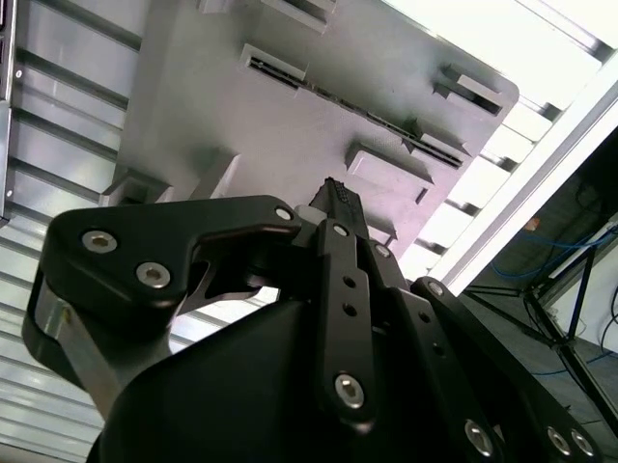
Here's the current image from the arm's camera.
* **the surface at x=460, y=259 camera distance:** 30.1 centimeters
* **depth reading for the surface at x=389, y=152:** 25.0 centimeters
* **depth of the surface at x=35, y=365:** 39.2 centimeters
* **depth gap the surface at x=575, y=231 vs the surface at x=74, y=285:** 112.4 centimeters
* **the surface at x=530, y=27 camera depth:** 21.4 centimeters
